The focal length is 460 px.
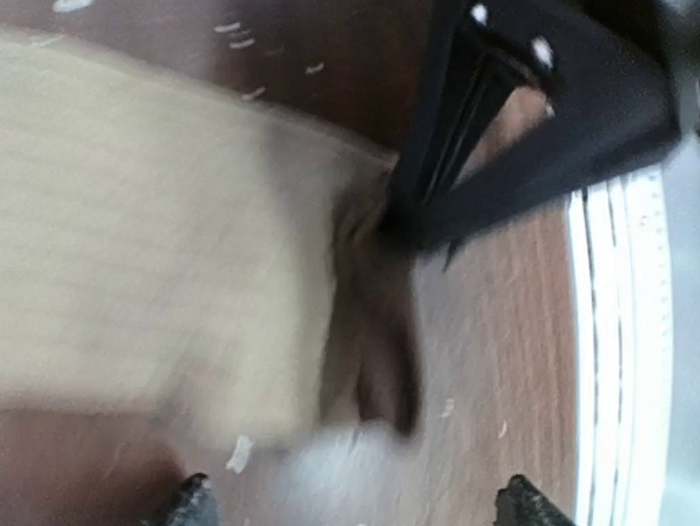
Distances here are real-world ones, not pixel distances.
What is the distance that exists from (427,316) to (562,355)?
0.085 meters

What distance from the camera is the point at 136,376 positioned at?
0.096 m

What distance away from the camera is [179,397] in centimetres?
10.1

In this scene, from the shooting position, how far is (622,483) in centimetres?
22.2

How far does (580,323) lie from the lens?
193 mm

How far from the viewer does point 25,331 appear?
3.26 inches

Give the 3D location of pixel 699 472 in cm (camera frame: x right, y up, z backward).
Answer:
(34.3, -20.5, -32.5)

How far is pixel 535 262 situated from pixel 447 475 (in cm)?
9.0

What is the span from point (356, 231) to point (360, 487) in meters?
0.077

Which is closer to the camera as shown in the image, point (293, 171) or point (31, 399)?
point (31, 399)

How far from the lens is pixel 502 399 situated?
16.2 cm

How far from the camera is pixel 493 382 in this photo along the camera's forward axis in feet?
0.521

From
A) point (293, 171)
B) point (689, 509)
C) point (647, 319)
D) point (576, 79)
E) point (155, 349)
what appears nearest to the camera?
point (576, 79)

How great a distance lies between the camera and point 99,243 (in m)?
0.093

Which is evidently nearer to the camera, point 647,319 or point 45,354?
point 45,354

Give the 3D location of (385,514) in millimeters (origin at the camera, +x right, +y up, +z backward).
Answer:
(11, -81, -131)

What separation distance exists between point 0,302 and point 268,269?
67mm

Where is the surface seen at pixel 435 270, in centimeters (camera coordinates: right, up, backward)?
(2.7, -0.2, -14.5)

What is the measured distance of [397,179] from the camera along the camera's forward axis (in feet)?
0.397

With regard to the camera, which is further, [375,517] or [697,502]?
[697,502]

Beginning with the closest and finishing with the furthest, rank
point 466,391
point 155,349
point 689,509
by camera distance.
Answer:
point 155,349, point 466,391, point 689,509

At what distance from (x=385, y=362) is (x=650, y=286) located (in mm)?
201

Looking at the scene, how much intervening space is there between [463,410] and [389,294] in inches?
2.07
